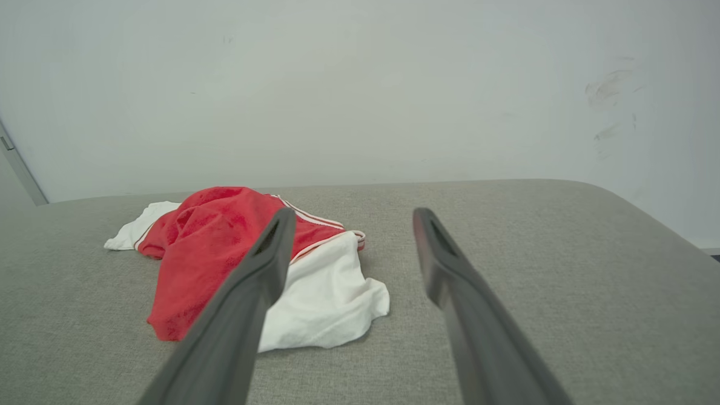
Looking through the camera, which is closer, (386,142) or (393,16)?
(393,16)

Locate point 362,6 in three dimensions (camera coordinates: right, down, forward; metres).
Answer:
(0.004, -0.354, 0.528)

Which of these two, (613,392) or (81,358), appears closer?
(613,392)

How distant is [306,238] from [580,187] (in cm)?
43.9

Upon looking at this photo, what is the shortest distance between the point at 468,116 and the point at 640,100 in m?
0.328

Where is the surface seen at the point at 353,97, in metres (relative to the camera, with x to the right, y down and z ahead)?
(-0.014, -0.213, 0.599)

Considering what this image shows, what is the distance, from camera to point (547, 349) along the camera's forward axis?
223mm

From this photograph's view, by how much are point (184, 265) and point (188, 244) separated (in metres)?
0.018

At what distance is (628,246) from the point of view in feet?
1.058

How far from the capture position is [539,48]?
540 millimetres

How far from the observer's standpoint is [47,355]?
0.764 feet

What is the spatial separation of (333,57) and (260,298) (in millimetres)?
578

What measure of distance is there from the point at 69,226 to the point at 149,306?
1.018 feet

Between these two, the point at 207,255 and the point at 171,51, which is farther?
the point at 171,51

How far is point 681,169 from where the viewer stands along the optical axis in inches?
24.55

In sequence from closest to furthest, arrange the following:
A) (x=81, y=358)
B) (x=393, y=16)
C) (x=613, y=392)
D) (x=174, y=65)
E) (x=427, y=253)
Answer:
(x=427, y=253) → (x=613, y=392) → (x=81, y=358) → (x=393, y=16) → (x=174, y=65)

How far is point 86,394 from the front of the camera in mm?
206

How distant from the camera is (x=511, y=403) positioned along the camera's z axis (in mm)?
55

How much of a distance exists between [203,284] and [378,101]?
1.585ft

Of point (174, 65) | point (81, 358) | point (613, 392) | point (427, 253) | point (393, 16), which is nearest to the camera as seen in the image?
point (427, 253)

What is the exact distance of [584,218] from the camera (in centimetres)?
37.2

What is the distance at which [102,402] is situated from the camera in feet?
0.661

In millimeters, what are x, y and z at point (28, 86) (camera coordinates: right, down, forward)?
(-783, -274, 629)
